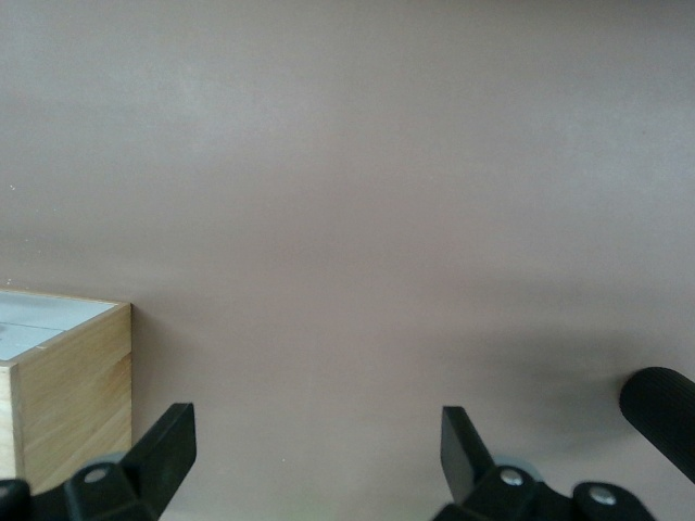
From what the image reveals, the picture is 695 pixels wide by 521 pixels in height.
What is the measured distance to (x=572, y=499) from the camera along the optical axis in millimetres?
100

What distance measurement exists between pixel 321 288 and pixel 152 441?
0.454 meters

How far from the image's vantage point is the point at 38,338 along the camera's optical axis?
0.460 m

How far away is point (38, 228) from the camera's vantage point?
1.896ft

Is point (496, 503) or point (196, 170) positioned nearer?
point (496, 503)

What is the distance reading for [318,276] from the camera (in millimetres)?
573

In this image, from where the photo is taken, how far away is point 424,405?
0.604 meters

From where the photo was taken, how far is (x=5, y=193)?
570mm

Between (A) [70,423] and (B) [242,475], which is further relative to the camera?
(B) [242,475]

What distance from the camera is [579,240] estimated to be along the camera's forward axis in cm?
54.7

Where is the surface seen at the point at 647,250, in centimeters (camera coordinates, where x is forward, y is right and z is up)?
(54.5, 39.0, 1.6)

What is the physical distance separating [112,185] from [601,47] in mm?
643

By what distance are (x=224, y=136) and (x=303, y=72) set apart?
0.130 metres

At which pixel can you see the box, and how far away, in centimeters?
[71, 395], 48.9 centimeters

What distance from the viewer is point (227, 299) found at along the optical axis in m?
0.586

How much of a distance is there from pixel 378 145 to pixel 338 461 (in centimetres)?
46.2

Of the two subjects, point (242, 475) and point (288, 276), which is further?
point (242, 475)

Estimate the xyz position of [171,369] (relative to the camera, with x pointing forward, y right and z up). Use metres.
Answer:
(0.613, -0.263, -0.158)
